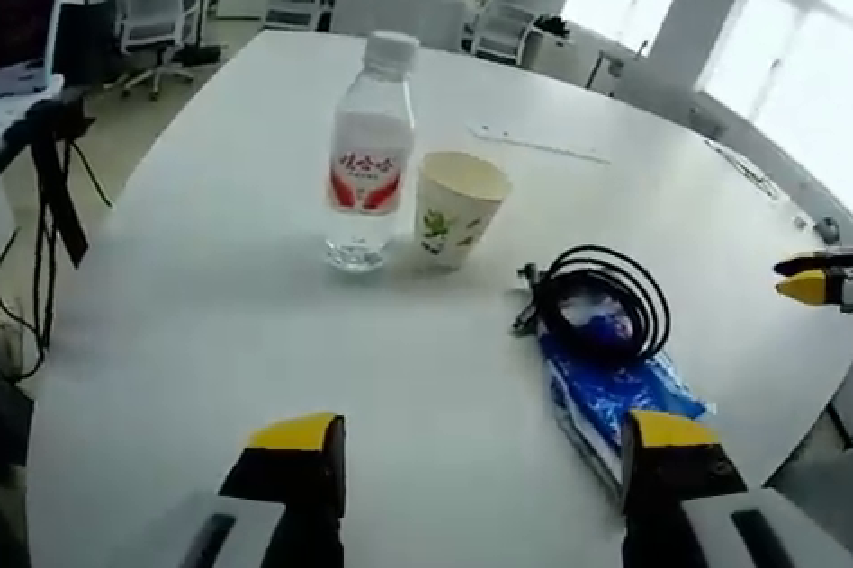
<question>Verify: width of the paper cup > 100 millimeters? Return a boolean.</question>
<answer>False</answer>
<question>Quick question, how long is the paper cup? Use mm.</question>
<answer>Around 91 millimeters.</answer>
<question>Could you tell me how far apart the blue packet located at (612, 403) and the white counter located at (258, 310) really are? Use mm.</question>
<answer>Around 255 millimeters.</answer>
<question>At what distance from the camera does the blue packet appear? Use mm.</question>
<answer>Around 242 millimeters.</answer>
